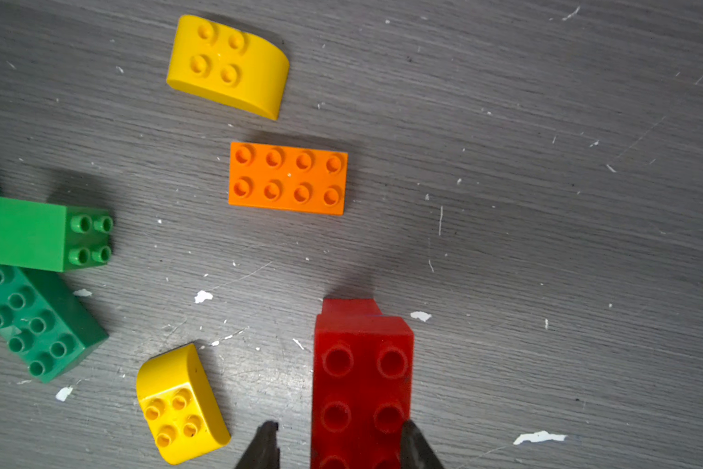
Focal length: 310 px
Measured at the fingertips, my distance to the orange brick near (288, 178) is 12 centimeters.
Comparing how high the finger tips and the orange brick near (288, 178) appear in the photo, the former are lower.
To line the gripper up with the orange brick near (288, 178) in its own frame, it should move 3 centimeters left and 5 centimeters up.
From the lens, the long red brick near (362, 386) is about 9 centimeters away.
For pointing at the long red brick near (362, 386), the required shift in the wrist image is up.
